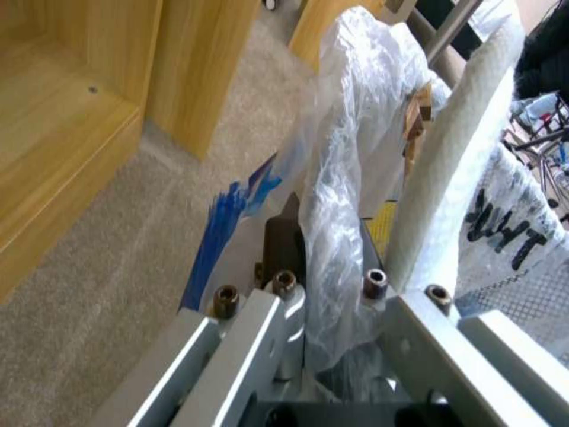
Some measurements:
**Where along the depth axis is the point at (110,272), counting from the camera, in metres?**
0.473 m

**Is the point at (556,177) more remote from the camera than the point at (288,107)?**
Yes

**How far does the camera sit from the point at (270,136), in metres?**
0.885 m

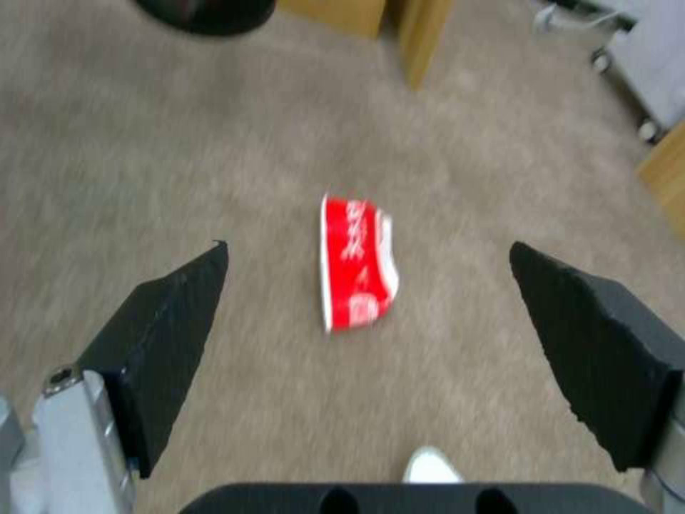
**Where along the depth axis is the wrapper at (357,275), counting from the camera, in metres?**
0.504 m

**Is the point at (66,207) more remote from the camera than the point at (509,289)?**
No

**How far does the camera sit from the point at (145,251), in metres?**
0.487 m

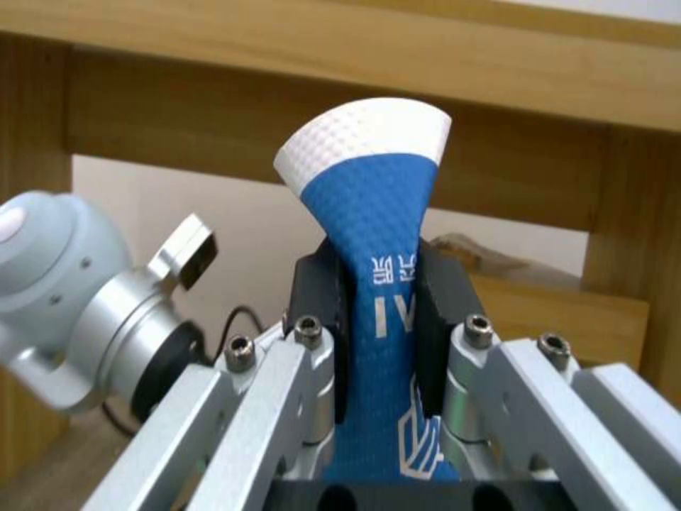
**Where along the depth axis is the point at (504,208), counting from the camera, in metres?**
0.831 m

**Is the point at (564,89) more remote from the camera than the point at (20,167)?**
No

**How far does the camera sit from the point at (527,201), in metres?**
0.833 m

